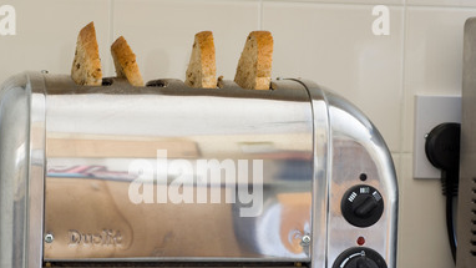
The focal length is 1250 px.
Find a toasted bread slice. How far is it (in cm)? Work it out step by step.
Pixel: (87, 59)
Edges: (87, 85), (90, 23)
Size in the image = √((90 - 87)² + (85 - 23)²) = 62 px
Actual size ≈ 5.6 cm
Distance from the camera = focal length × actual size / size in the image = 1250 × 5.6 / 62 = 112.9 cm
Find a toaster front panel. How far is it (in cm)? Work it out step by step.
Pixel: (176, 176)
Edges: (46, 176), (310, 178)
Size in the image = √((310 - 46)² + (178 - 176)²) = 264 px
Actual size ≈ 22.9 cm
Distance from the camera = focal length × actual size / size in the image = 1250 × 22.9 / 264 = 108.4 cm
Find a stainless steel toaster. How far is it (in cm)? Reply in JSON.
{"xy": [186, 210], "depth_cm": 108.2}
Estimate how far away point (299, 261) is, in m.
1.105
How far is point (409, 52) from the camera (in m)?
1.383
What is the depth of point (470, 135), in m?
1.334
